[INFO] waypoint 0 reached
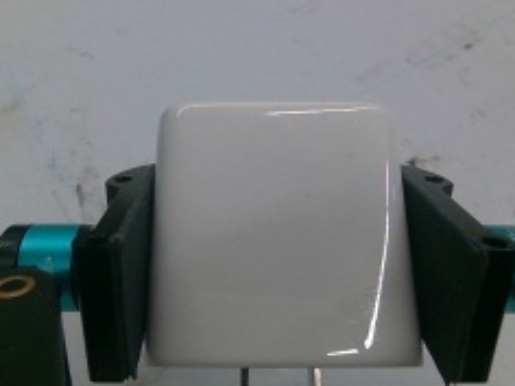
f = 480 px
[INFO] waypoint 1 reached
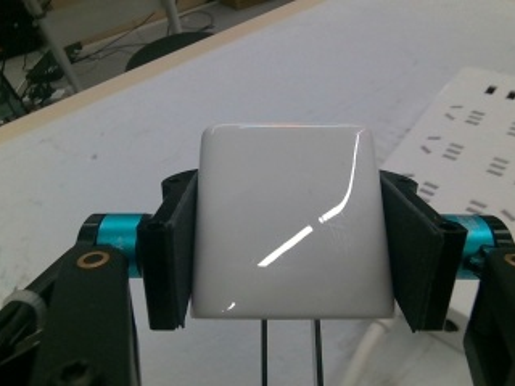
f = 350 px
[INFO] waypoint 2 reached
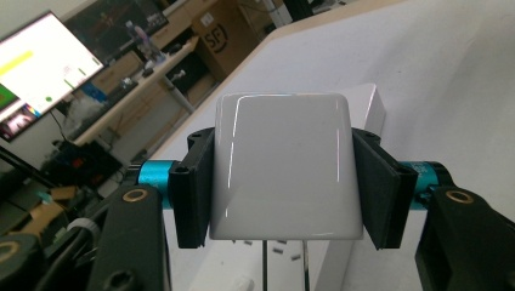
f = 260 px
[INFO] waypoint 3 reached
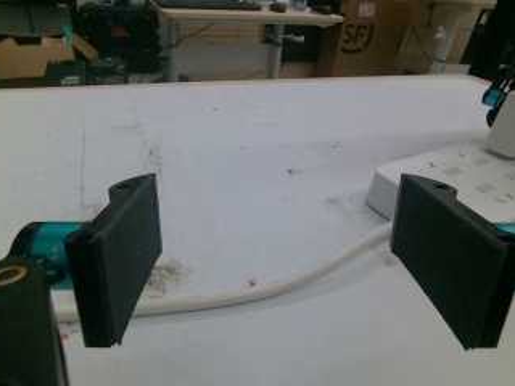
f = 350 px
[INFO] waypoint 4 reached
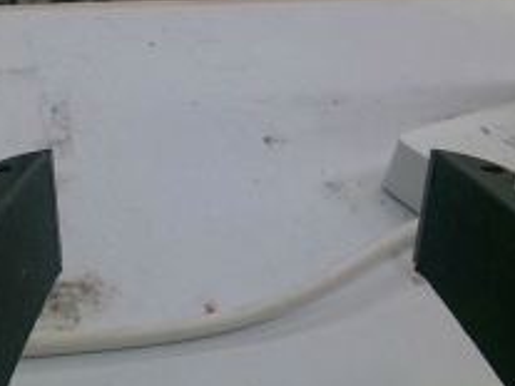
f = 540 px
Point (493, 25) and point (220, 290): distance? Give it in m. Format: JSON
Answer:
{"answer_m": 0.468}
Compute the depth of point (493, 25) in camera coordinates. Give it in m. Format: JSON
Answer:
{"answer_m": 0.557}
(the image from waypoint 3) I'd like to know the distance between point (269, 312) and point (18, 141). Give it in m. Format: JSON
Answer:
{"answer_m": 0.282}
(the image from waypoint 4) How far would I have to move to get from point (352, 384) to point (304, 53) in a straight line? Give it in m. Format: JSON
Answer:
{"answer_m": 0.301}
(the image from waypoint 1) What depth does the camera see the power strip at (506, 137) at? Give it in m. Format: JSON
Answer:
{"answer_m": 0.221}
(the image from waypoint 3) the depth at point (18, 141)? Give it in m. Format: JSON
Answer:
{"answer_m": 0.312}
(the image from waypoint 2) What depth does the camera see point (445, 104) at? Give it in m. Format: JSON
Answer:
{"answer_m": 0.207}
